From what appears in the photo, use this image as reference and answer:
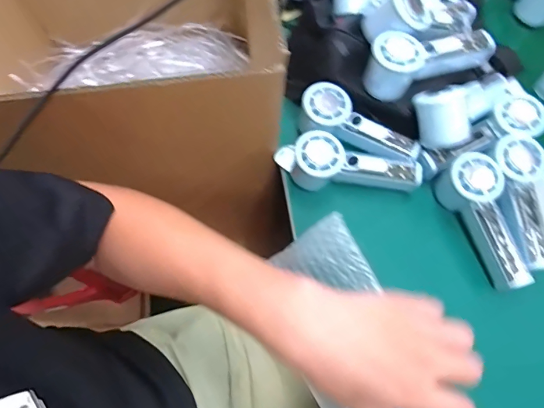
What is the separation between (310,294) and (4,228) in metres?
0.196

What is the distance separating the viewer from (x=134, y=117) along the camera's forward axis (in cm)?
43.5

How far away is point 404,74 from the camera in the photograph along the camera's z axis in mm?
464

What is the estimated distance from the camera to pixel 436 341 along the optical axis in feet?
0.945

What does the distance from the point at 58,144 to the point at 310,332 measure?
0.325 metres

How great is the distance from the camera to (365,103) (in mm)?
518

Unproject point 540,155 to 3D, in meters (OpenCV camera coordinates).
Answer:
(0.312, -0.056, 0.471)

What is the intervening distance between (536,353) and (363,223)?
28.9 centimetres

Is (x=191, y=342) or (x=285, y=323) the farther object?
(x=191, y=342)

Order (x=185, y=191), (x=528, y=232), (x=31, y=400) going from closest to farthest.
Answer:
(x=31, y=400)
(x=528, y=232)
(x=185, y=191)

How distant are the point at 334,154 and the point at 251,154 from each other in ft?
0.373

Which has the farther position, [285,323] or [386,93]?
[386,93]

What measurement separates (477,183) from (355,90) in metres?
0.185

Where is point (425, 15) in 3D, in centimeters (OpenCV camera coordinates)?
(18.3, -22.5, 48.1)

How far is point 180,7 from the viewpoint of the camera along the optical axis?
0.739 m

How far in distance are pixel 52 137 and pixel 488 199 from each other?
47.5 centimetres

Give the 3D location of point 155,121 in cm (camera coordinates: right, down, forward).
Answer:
(-13.1, -9.4, 45.1)

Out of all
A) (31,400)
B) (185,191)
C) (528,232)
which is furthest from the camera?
(185,191)

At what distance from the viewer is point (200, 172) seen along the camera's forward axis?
0.531 metres

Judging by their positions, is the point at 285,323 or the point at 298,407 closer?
the point at 285,323

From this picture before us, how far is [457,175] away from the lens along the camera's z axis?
1.522 ft

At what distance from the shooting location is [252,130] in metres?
0.497

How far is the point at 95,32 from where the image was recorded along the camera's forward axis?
741 mm
